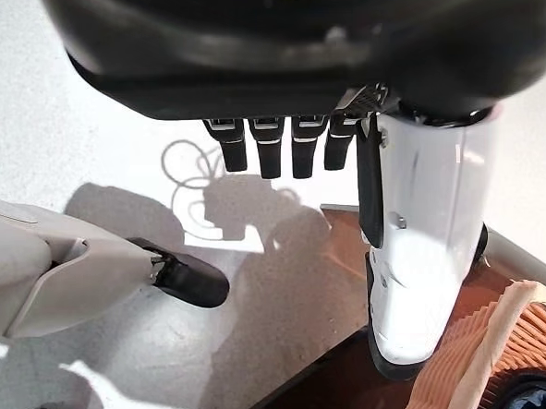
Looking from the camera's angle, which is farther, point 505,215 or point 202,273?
point 505,215

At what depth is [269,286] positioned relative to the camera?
1.525ft

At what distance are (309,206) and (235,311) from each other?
0.662ft

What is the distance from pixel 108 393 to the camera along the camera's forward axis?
1.353 feet

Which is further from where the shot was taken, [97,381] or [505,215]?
[505,215]

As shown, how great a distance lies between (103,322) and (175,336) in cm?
9.7

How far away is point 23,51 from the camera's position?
1.457ft

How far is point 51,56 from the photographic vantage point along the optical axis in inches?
17.68

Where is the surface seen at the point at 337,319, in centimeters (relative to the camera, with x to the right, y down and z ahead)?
(10.5, 18.6, 47.9)

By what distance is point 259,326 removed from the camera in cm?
45.5

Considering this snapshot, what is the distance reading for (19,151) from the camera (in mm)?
429

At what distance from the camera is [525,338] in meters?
0.178

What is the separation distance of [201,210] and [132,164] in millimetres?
122

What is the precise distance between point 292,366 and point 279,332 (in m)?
0.053

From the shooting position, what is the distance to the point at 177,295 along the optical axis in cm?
41.5

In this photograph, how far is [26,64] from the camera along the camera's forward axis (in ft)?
1.454

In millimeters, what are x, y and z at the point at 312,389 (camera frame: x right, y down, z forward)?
(35, 161, 263)

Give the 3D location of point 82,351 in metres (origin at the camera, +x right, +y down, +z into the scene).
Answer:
(-0.253, 0.195, 0.412)

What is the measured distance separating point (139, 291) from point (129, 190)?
145mm
